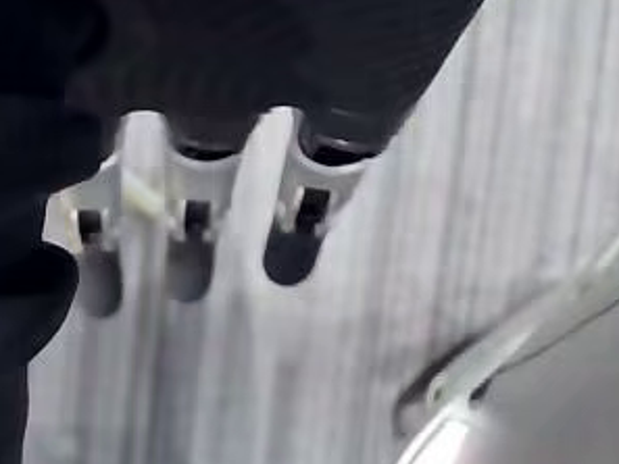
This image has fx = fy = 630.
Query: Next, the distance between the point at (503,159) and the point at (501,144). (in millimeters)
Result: 13 millimeters
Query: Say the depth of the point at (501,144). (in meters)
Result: 0.644 meters
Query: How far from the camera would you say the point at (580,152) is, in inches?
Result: 24.9 inches
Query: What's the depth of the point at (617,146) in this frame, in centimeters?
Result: 62.9 centimeters
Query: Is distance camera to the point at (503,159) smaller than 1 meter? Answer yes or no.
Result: yes
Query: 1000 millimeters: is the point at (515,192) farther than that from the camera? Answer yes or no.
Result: no
